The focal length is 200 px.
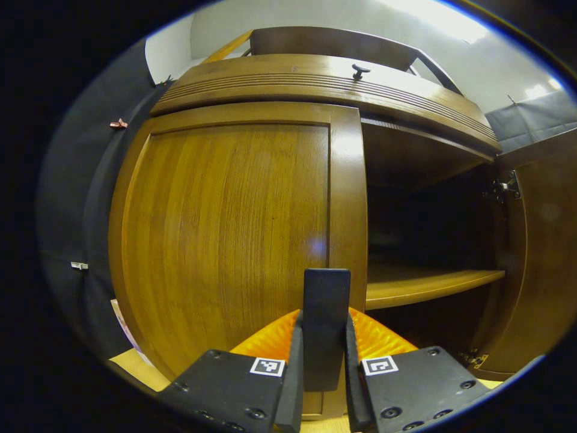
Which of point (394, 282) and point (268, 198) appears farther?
point (394, 282)

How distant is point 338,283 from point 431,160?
0.925ft

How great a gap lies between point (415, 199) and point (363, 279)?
1.466 ft

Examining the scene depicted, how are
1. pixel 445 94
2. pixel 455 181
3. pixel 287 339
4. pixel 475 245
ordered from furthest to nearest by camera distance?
pixel 455 181
pixel 475 245
pixel 445 94
pixel 287 339

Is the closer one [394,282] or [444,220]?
[394,282]

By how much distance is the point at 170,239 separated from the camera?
0.485 ft

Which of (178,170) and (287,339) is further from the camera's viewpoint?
(178,170)

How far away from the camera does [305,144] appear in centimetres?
15.6

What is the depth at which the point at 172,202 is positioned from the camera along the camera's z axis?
0.153m

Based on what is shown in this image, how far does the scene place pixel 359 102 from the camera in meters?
0.163

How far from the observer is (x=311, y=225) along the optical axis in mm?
144

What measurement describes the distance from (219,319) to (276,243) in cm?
9.2

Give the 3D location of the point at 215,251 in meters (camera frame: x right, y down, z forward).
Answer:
(-0.059, 0.031, 0.145)

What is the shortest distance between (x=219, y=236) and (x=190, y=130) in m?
0.129

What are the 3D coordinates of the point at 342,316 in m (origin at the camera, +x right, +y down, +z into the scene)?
(0.030, 0.069, 0.098)

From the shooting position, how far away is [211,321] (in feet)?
0.443

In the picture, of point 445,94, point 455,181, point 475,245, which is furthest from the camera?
point 455,181

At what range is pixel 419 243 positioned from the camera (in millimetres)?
433

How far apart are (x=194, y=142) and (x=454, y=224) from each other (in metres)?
0.483

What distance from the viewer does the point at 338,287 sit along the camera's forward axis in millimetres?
104

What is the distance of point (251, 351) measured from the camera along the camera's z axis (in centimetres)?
7.6

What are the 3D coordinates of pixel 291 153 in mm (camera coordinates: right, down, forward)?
(1, -61, 155)

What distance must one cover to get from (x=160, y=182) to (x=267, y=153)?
0.367ft
